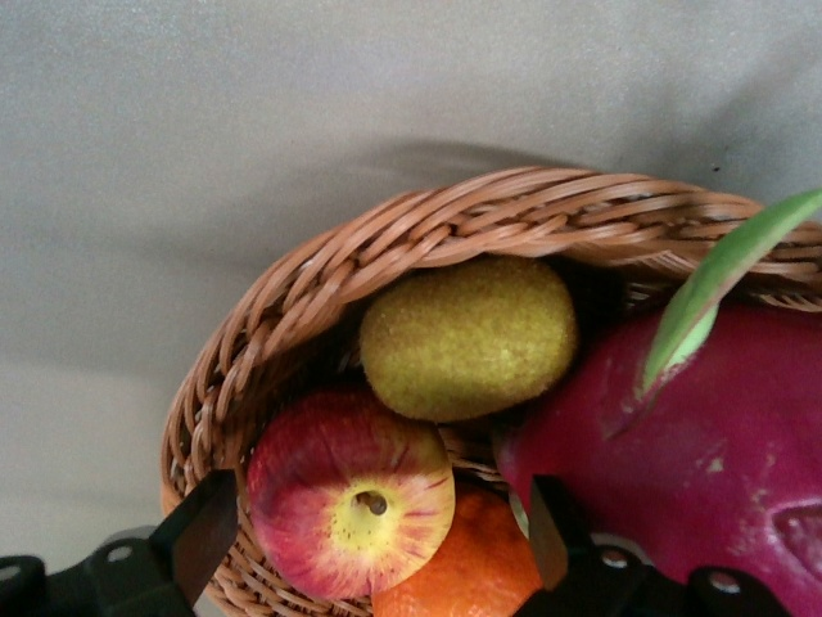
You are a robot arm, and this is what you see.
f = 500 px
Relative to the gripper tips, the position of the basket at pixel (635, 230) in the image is higher.
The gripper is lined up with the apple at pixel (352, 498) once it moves 0.9 cm left and 0.6 cm up.
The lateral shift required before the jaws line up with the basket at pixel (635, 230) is 6.6 cm right.
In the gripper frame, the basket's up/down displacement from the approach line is 8.6 cm up.
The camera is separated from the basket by 12.5 cm.
